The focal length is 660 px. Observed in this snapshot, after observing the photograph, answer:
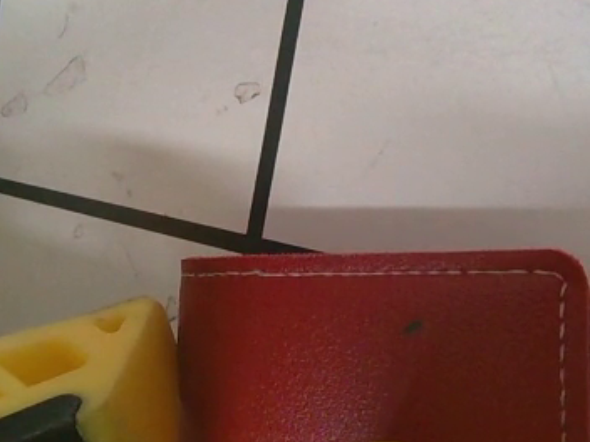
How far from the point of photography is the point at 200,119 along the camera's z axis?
0.142 m

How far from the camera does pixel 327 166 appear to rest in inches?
4.86

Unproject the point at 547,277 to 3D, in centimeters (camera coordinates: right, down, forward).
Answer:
(3.3, 0.7, 8.5)

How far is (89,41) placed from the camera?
164mm

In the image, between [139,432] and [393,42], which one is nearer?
[139,432]

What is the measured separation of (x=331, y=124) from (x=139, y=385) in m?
0.057

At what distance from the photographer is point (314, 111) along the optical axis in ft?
0.413

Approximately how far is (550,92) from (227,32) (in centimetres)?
6.9

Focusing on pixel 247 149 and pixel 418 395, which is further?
pixel 247 149

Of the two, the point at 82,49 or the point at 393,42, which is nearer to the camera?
the point at 393,42

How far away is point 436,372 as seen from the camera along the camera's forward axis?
0.299 ft

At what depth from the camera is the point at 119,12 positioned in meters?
0.158

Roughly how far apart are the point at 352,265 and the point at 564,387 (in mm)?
35

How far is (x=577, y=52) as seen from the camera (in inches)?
3.90

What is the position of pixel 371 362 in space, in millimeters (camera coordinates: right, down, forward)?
(11, 21, 97)

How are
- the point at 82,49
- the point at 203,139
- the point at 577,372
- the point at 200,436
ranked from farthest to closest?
the point at 82,49, the point at 203,139, the point at 200,436, the point at 577,372

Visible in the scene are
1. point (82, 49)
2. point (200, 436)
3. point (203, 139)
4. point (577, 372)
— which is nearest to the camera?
point (577, 372)

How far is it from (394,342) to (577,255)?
31 mm

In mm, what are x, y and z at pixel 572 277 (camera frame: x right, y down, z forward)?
(36, 7, 84)

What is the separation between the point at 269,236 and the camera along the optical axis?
0.130 meters

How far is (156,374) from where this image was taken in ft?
0.359

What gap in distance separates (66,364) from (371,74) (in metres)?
0.070

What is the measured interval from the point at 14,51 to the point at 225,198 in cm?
8.4
